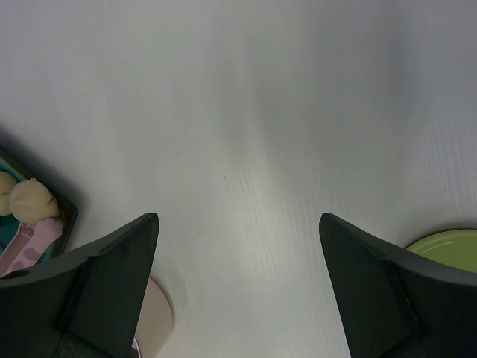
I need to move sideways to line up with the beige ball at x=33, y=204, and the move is 23.3 cm left.
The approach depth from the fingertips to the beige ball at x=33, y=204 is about 11.1 cm.
